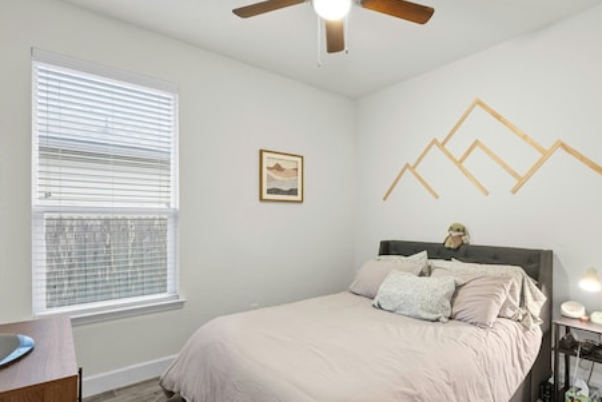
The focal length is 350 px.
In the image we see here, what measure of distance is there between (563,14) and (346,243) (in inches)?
116

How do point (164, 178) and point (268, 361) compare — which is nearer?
point (268, 361)

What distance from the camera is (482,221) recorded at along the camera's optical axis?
288 cm

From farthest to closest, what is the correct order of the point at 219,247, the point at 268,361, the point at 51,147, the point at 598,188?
the point at 219,247
the point at 51,147
the point at 598,188
the point at 268,361

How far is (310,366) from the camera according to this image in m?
1.59

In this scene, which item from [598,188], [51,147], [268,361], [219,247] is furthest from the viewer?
[219,247]

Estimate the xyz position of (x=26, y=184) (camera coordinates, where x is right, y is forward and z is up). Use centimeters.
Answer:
(-177, 259, 9)

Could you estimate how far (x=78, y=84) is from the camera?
110 inches

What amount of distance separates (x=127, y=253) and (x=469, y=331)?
8.44 ft

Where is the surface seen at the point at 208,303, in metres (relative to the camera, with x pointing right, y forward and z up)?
(-0.79, 3.20, -0.92)

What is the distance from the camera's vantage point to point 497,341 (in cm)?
189

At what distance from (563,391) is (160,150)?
3585mm

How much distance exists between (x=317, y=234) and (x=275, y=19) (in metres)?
2.15

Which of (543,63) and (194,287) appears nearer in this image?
(543,63)

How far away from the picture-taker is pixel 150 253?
3025 millimetres

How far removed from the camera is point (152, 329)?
2.94m

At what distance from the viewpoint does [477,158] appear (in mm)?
2943

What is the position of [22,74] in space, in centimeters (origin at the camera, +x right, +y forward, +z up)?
(-178, 260, 81)

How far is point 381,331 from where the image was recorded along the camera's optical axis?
79.7 inches

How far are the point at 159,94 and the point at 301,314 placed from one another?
2.11 m

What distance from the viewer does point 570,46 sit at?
2.38 meters

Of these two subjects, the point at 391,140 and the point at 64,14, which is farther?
the point at 391,140

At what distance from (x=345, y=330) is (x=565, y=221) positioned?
72.4 inches
